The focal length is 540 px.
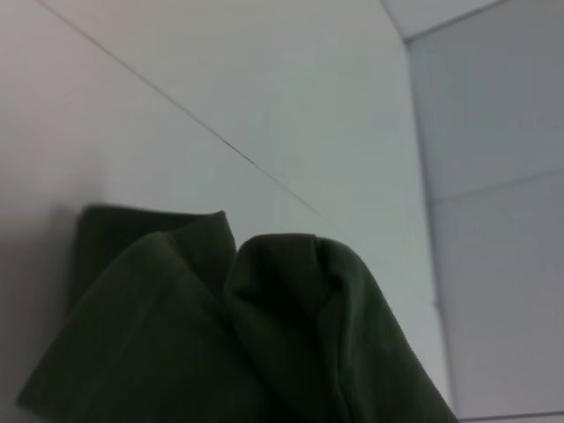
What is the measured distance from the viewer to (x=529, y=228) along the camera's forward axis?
866mm

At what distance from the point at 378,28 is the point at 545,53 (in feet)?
0.961

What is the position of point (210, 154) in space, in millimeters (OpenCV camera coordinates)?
(-51, -47, 419)

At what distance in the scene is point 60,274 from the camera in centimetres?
27.4

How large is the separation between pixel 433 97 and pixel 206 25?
694mm

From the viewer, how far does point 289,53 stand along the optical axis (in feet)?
1.987

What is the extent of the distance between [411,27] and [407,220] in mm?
467

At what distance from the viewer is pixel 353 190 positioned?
668mm

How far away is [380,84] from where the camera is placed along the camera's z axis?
907 mm

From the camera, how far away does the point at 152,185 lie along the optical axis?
1.156 feet

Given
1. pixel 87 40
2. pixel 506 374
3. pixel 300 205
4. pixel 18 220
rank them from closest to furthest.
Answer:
pixel 18 220
pixel 87 40
pixel 300 205
pixel 506 374

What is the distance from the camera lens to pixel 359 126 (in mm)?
753

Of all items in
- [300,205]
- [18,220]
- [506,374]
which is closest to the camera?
[18,220]

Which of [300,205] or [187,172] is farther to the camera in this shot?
[300,205]

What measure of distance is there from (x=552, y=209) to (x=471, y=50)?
35.8 centimetres

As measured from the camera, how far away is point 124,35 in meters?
0.368

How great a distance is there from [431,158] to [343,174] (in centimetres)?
41.8

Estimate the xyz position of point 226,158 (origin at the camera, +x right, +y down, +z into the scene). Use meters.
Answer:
(-0.041, -0.046, 0.436)

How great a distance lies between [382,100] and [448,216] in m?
0.239

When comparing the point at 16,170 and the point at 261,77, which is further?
the point at 261,77

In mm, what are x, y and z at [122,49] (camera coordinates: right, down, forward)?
(-102, -111, 362)

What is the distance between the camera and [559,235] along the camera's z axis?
2.746ft

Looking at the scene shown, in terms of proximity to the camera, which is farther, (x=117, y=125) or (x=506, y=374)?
(x=506, y=374)
